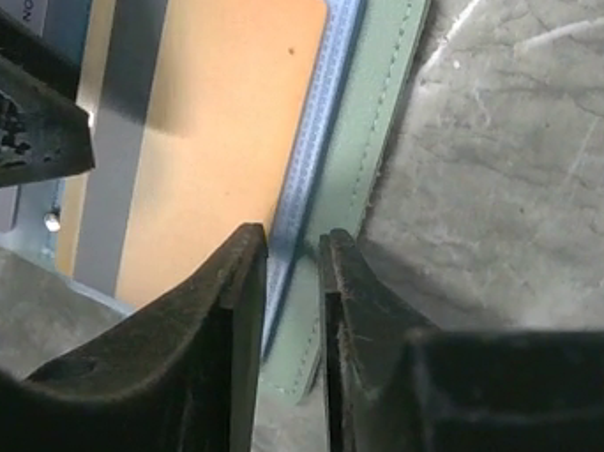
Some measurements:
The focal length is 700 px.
Comparing pixel (53, 271) with pixel (458, 36), the nearer to the camera is pixel (458, 36).
For pixel (251, 334) versus pixel (272, 396), closer to the camera is pixel (251, 334).
The camera depth at pixel (541, 13) is 12.7cm.
distance from pixel (562, 177) to pixel (458, 36) is roughly 3.5cm
The camera is separated from pixel (366, 161) by 14.7cm.
